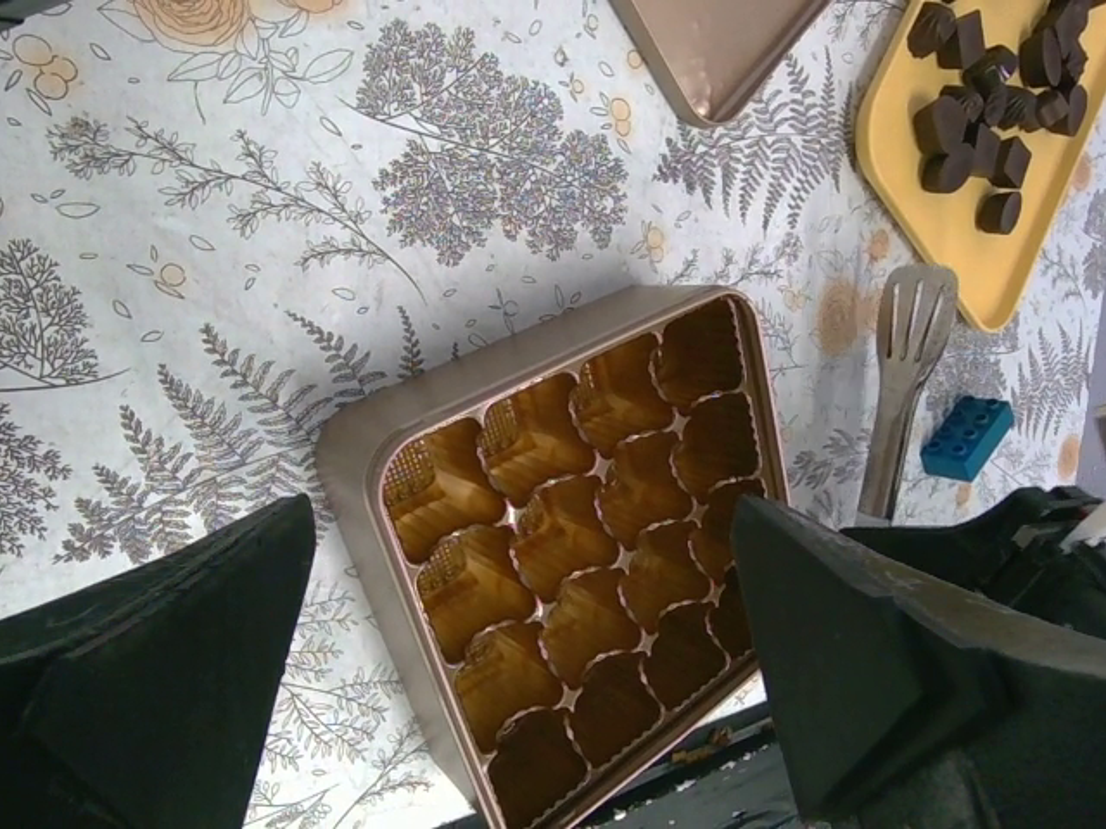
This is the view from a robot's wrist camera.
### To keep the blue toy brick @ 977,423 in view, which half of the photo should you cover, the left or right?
left

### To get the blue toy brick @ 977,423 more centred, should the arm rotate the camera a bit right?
yes

